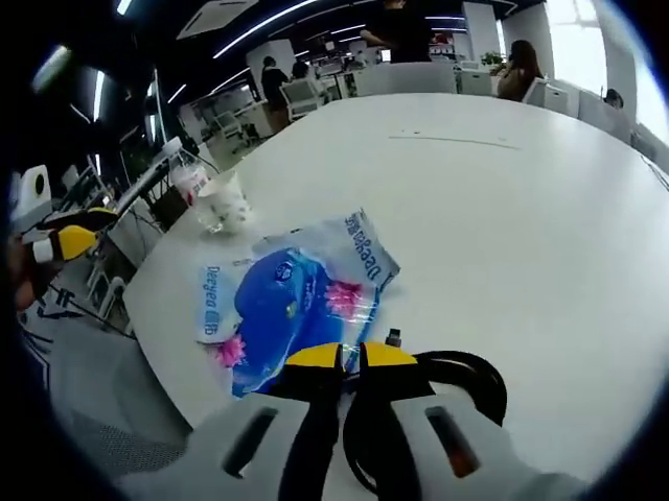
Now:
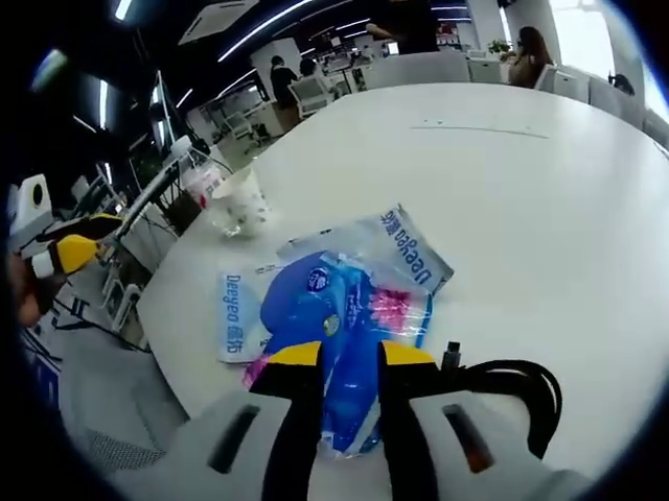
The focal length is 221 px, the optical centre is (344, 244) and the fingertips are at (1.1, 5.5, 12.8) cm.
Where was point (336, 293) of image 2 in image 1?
[296, 282]
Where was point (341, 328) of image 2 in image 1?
[298, 311]
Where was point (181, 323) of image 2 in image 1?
[164, 310]
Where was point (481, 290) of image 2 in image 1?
[427, 286]
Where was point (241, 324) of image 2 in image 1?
[218, 309]
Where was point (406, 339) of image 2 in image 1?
[355, 325]
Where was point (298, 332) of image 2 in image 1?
[264, 316]
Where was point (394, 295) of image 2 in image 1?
[347, 287]
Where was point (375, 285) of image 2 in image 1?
[332, 278]
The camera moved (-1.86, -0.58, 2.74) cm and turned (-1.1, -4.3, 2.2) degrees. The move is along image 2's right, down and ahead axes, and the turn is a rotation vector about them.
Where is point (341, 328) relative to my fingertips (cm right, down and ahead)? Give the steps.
Same point in image 1: (298, 311)
Lens distortion: too large to triangulate
Estimated depth ≈ 13.4 cm
Right of the camera ≈ -0.2 cm
Down from the camera ≈ 5.4 cm
From the fingertips = (right, down, depth) − fingertips = (-0.2, 5.4, 13.4) − (1.1, 5.5, 12.8) = (-1.3, -0.1, 0.6) cm
Between the fingers? maybe
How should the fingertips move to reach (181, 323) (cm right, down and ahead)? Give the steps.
Same point in image 1: (164, 310)
Lens distortion: too large to triangulate
Estimated depth ≈ 23.1 cm
Right of the camera ≈ -22.7 cm
Down from the camera ≈ 11.0 cm
From the fingertips = (right, down, depth) − fingertips = (-22.7, 11.0, 23.1) − (1.1, 5.5, 12.8) = (-23.8, 5.5, 10.3) cm
Between the fingers? no
